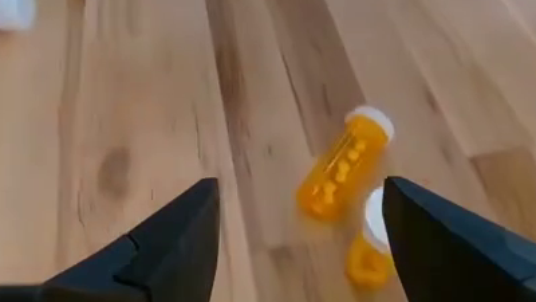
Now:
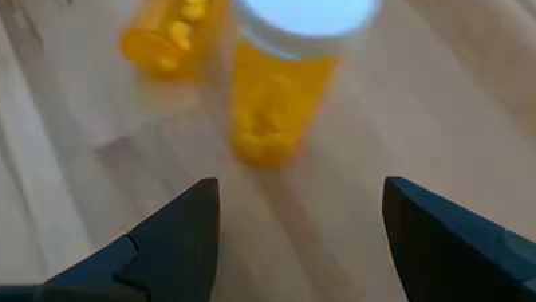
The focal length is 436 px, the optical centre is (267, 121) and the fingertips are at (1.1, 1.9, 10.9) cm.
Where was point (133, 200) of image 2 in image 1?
[284, 284]
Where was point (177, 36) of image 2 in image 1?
[327, 192]
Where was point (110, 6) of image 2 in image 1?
[292, 160]
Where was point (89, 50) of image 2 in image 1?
[275, 187]
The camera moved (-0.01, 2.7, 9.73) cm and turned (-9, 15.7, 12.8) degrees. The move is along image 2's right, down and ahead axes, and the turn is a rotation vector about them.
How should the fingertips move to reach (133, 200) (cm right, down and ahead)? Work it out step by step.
Match in image 1: (284, 284)
Lens distortion: small
Corrected for the turn = (284, 284) rotated by (9, -15.7, -12.8) degrees = (193, 218)
Parallax in x = 193 - 133 = 60 px
Pixels from centre = 193 - 267 = -74 px
Depth = (focal length × move right - pixels from centre × move ahead) / parallax = (436 × (-0.01) - (-74) × 9.73) / 60 = (-4.36 - (-720.02)) / 60 = 715.66 / 60 = 11.9 cm
Right of the camera = (x - centre x) × depth / focal length = (133 - 267) × 11.9 / 436 = -3.7 cm
Down from the camera = (y - centre y) × depth / focal length = (200 - 121) × 11.9 / 436 = 2.2 cm
Offset = (right, down, depth) - fingertips = (-3.7, 2.2, 11.9) - (1.1, 1.9, 10.9) = (-4.8, 0.3, 1.0) cm
Between the fingers? maybe
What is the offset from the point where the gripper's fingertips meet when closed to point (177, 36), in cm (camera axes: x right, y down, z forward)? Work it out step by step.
Match in image 1: (327, 192)
Lens distortion: small
Corrected for the turn = (327, 192) rotated by (9, -15.7, -12.8) degrees = (214, 121)
Parallax in y = 121 - 36 = 85 px
Pixels from centre = 121 - 121 = 0 px
Depth = (focal length × move down - pixels from centre × move ahead) / parallax = (436 × 2.7 - 0 × 9.73) / 85 = (1177.2 - 0) / 85 = 1177.2 / 85 = 13.8 cm
Right of the camera = (x - centre x) × depth / focal length = (177 - 267) × 13.8 / 436 = -2.8 cm
Down from the camera = (y - centre y) × depth / focal length = (36 - 121) × 13.8 / 436 = -2.7 cm
Offset = (right, down, depth) - fingertips = (-2.8, -2.7, 13.8) - (1.1, 1.9, 10.9) = (-3.9, -4.6, 2.9) cm
Between the fingers? no
